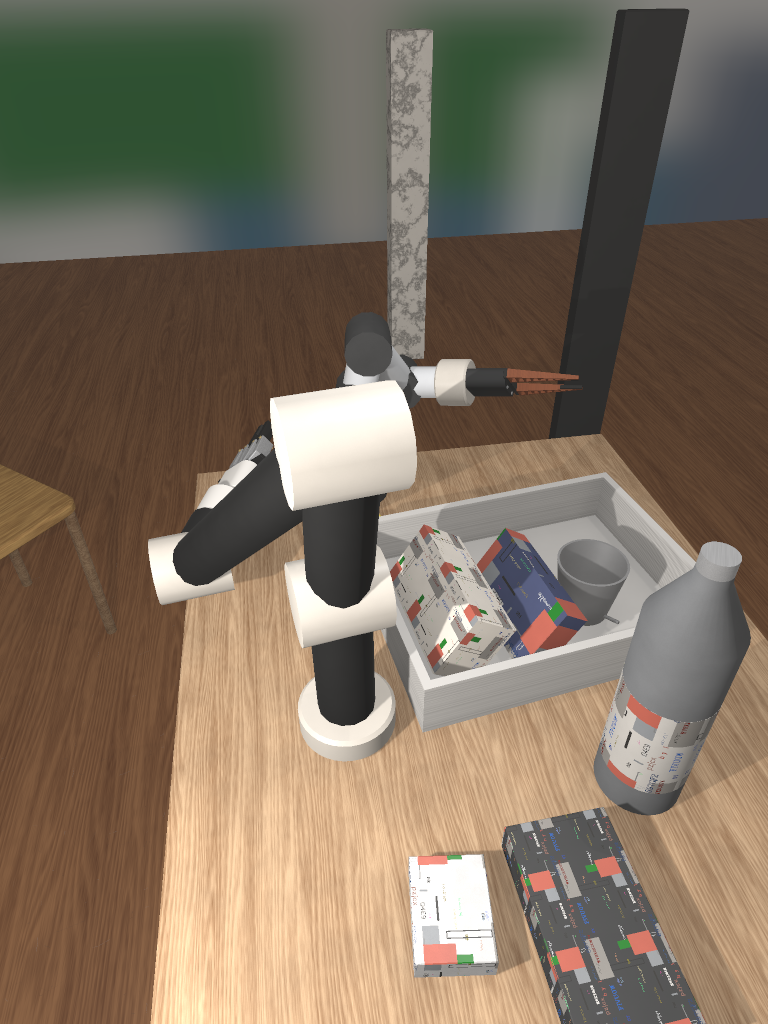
Prompt: When you look at this picture and think about how far things are from the camera, which would you say is nearer, the cup at pixel (592, 570) or the bottle at pixel (673, 683)?
Response: The bottle.

Prompt: What's nearer the camera in this picture, pixel (757, 230) or the box at pixel (529, 596)?
Response: The box at pixel (529, 596).

Prompt: What's the camera depth reading for pixel (204, 599) in mm?
Response: About 944mm.

Prompt: Find the depth of pixel (331, 569). (Unit: mm)
Response: About 579mm.

Prompt: Tell me the distance between the camera and pixel (619, 731). (Unit: mm)
Response: About 657mm.

Prompt: Looking at this photo, what's the depth of pixel (525, 548) in mm?
Response: About 880mm.

